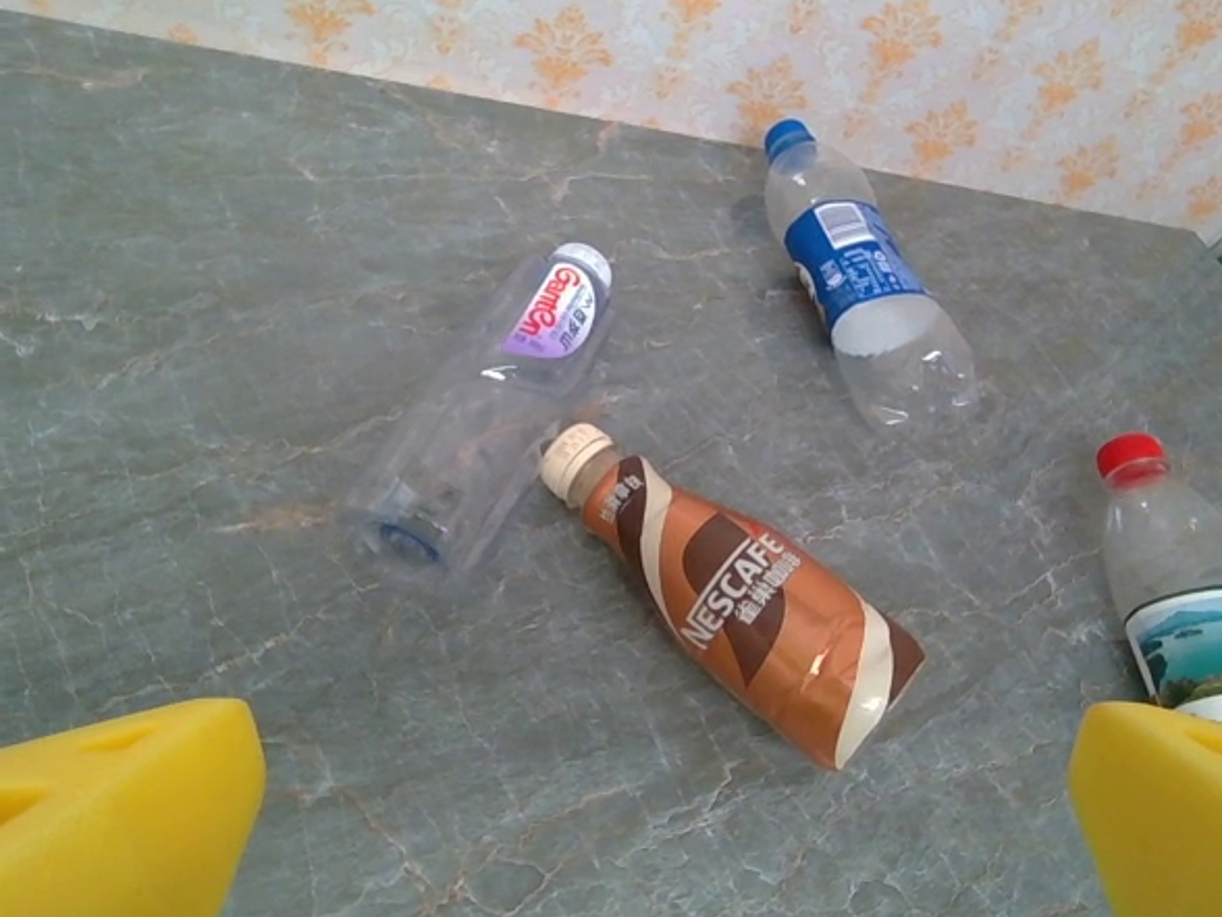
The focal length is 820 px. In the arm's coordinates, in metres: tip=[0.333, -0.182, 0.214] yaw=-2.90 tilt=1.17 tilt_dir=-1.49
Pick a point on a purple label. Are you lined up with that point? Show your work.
Purple label: at (558, 312)
Spot straight below the gripper: below the picture
Error right in the picture ≈ 0.004 m
Error up in the picture ≈ 0.224 m
Picture right, in the arm's axes = (cos(yaw), sin(yaw)) = (cos(-2.90), sin(-2.90)) = (-0.971, -0.239)
Picture up, in the arm's axes = (-sin(yaw), cos(yaw)) = (0.239, -0.971)
Move = error right × picture right + error up × picture up = 0.004 × (-0.971, -0.239) + 0.224 × (0.239, -0.971) = (0.050, -0.218) m
New position = tip + move = (0.333, -0.182) + (0.050, -0.218) = (0.383, -0.400) m
Length of the move = √(0.050² + (-0.218)²) = 0.224 m
Lined up (within 0.02 m)? 0.224 ≥ 0.02, so no
